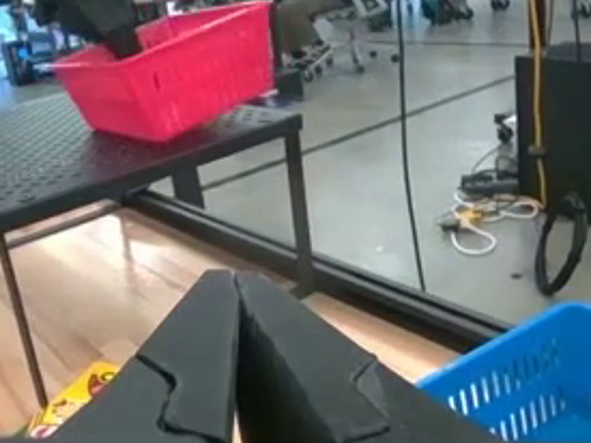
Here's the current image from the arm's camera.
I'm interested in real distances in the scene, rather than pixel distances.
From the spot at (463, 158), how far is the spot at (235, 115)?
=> 2.94 meters
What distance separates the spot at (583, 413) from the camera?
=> 0.38 meters
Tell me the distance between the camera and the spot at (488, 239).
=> 2.49 meters
